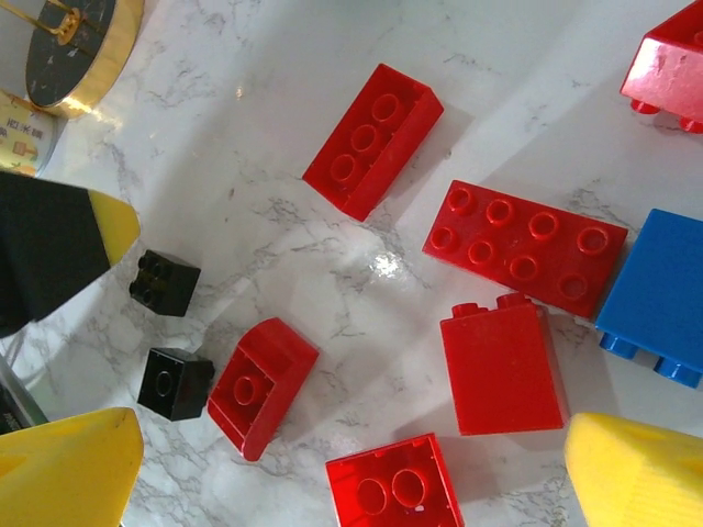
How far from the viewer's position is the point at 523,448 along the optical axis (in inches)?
6.21

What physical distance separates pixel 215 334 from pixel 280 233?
0.070 meters

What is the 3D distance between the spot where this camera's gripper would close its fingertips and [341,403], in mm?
110

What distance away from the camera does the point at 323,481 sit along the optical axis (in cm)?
19.7

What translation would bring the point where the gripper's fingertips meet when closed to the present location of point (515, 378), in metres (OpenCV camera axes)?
(0.051, -0.001, 0.041)

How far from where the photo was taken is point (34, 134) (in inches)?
15.19

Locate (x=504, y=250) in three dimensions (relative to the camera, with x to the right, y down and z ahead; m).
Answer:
(0.055, -0.006, 0.154)

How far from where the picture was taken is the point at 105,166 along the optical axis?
0.346 metres

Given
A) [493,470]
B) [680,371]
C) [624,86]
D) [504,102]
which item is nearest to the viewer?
[680,371]

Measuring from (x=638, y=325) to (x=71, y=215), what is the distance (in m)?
0.209

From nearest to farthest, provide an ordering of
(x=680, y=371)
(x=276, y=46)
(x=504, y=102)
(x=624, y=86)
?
(x=680, y=371)
(x=624, y=86)
(x=504, y=102)
(x=276, y=46)

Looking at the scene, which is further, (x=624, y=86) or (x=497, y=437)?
(x=497, y=437)

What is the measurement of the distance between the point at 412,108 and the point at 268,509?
20.0 centimetres

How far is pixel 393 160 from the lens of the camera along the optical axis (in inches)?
7.60

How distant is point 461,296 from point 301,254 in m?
0.088

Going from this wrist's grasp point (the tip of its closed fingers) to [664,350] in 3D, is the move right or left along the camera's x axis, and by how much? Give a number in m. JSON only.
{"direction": "right", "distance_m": 0.084}

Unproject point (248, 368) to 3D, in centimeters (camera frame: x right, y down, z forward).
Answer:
(-4.8, 4.8, 20.4)

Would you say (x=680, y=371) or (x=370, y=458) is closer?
(x=680, y=371)

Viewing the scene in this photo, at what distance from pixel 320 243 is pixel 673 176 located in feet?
0.488

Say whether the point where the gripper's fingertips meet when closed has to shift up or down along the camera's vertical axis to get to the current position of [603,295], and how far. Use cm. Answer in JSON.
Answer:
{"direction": "up", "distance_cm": 2.7}

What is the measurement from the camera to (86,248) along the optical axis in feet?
0.603

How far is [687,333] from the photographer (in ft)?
0.375

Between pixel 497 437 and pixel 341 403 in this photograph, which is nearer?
pixel 497 437

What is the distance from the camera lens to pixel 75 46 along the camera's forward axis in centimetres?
36.9

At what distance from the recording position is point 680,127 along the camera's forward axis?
0.150m

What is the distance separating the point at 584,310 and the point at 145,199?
0.288m

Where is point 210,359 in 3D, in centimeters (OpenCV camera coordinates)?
(-8.1, 5.3, 24.7)
